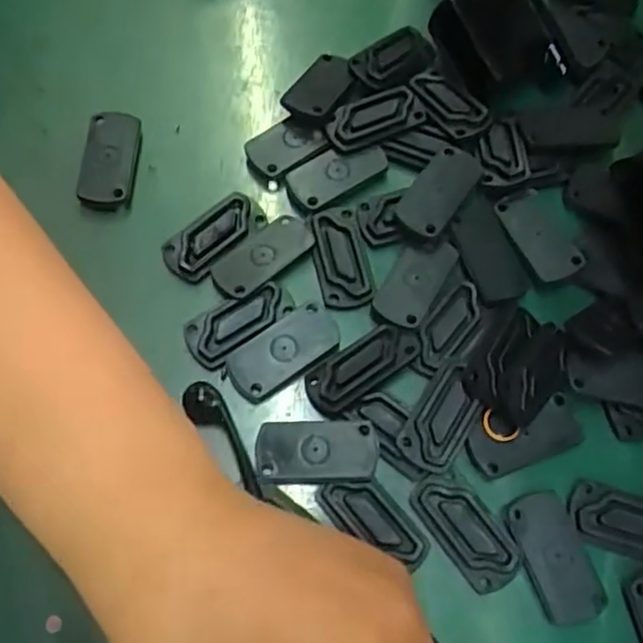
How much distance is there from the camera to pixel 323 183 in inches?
11.83

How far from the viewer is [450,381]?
0.873ft

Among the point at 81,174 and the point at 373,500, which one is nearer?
the point at 373,500

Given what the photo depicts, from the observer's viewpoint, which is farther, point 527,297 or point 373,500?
point 527,297

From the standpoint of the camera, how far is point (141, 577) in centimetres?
17.0

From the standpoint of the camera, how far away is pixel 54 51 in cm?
33.0

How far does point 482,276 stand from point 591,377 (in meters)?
0.062

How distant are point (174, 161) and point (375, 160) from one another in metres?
0.096

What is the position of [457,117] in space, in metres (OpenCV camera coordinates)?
(0.064, -0.096, 0.306)

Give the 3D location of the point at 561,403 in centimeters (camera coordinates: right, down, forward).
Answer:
(10.0, 3.4, 27.2)

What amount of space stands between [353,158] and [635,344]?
0.486ft

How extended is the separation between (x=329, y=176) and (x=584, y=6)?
0.166 metres

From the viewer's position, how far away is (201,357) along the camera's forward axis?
275 millimetres

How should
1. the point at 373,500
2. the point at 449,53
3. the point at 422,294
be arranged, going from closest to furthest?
the point at 373,500 → the point at 422,294 → the point at 449,53

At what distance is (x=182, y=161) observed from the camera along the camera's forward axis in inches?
12.32

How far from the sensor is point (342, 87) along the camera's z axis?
1.033 feet

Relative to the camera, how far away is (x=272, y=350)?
27.4cm

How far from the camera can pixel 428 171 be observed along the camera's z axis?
0.985 feet

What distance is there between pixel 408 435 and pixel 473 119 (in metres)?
0.151

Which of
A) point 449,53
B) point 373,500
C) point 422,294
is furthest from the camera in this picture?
point 449,53

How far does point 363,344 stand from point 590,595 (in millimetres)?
129

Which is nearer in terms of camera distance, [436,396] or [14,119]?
[436,396]

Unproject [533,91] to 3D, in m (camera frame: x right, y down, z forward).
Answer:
(0.102, -0.111, 0.315)
